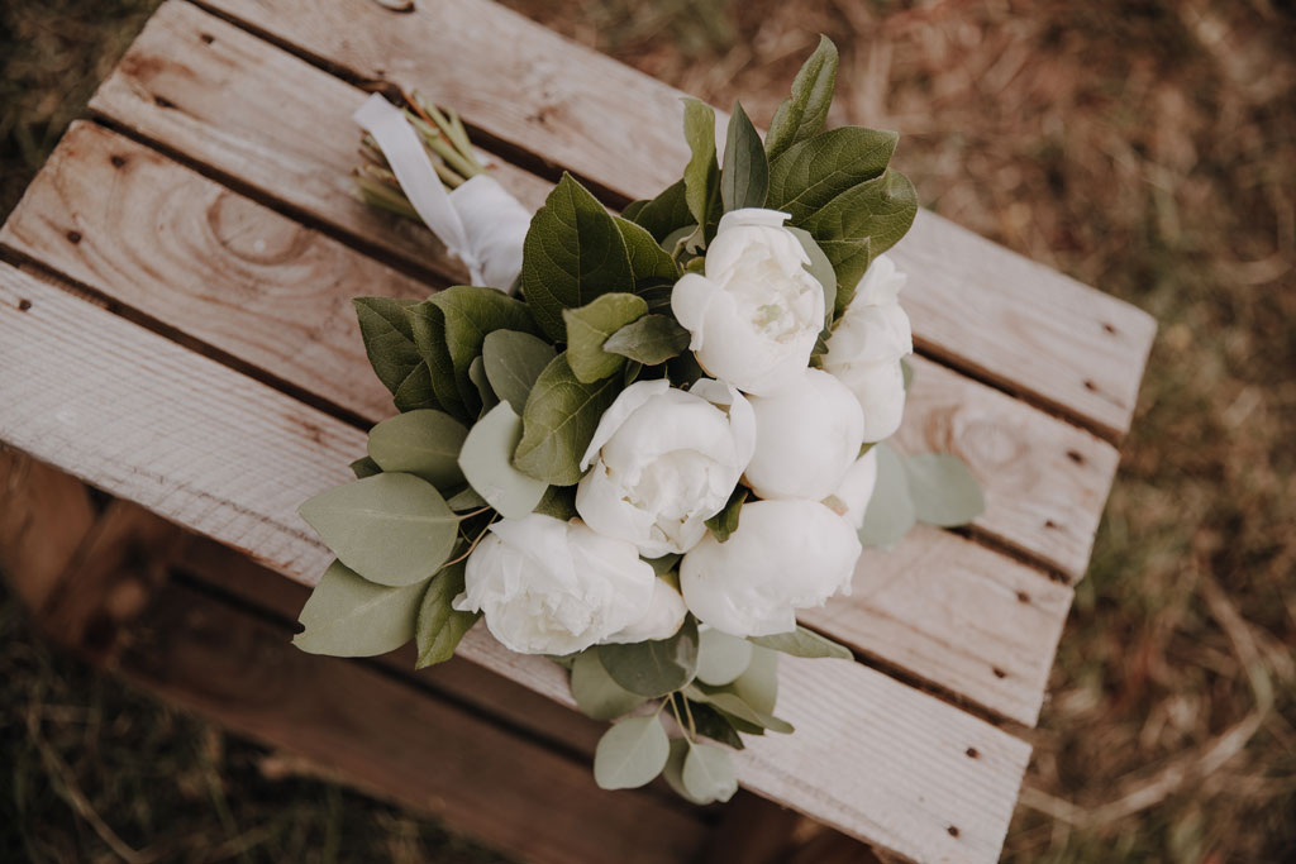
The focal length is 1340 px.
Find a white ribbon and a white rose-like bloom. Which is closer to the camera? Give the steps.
White ribbon: at (457, 210), depth ~ 84.4 cm
White rose-like bloom: at (554, 586), depth ~ 61.4 cm
Compare the depths: 61.4 < 84.4
Answer: white rose-like bloom
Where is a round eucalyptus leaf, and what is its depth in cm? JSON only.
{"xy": [630, 753], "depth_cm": 77.0}
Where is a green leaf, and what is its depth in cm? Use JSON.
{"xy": [572, 256], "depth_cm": 64.5}
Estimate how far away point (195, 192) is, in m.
0.85
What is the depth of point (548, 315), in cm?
66.8
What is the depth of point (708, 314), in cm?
60.1
